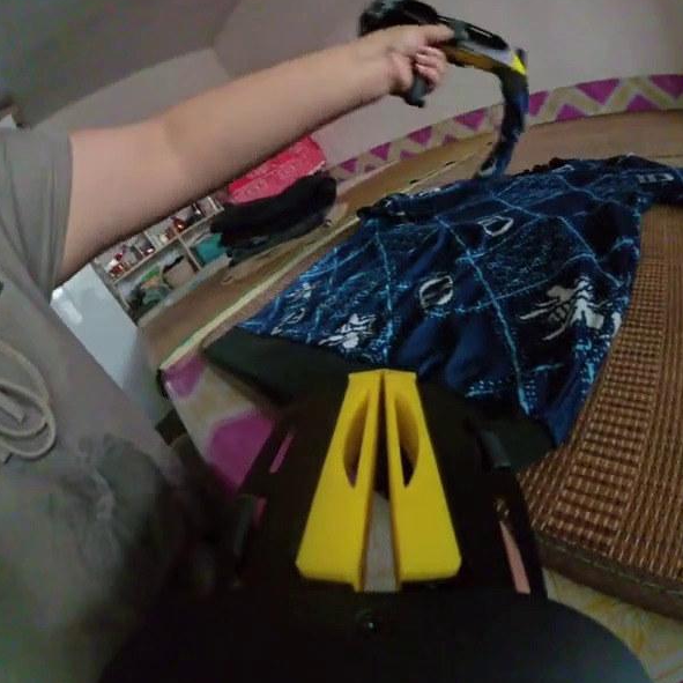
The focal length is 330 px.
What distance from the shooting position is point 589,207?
0.39 meters

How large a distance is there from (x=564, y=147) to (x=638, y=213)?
2.321ft

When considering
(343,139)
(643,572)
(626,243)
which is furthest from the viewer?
(343,139)

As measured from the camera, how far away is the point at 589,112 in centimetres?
130.4

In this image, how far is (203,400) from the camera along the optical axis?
0.53 metres

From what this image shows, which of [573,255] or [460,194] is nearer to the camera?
[573,255]

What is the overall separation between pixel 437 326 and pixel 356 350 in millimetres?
100

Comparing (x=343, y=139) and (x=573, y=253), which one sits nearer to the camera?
(x=573, y=253)

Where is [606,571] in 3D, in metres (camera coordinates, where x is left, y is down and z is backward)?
(-0.135, 0.118, -0.106)

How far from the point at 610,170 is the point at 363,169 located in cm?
280.2

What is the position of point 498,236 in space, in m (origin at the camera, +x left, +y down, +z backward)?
(-0.232, -0.164, -0.445)

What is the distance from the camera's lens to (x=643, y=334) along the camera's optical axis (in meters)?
0.20

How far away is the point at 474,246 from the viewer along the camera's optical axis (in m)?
0.47

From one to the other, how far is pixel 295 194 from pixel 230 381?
2.239 ft

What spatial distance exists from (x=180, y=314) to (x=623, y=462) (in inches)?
51.33

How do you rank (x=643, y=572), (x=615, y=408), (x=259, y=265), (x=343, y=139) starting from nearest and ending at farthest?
(x=643, y=572), (x=615, y=408), (x=259, y=265), (x=343, y=139)

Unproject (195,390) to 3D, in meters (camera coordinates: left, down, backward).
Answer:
(0.277, 0.086, -0.587)

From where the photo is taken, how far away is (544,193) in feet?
1.69

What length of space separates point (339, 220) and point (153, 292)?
2.28 metres

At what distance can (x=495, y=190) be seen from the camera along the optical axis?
2.080ft

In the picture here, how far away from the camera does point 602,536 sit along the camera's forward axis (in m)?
0.12

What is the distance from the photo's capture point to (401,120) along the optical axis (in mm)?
2320

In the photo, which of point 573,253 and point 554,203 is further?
point 554,203
